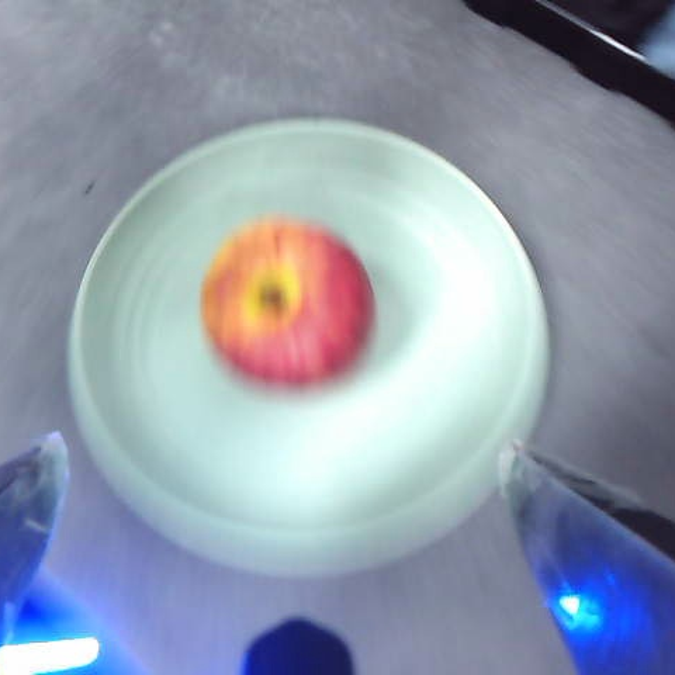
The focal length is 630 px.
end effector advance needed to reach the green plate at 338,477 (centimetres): 12
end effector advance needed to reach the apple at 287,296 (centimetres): 10
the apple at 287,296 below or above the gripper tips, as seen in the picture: above
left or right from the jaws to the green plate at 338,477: right
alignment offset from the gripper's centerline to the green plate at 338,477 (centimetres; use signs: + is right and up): (2, -8)
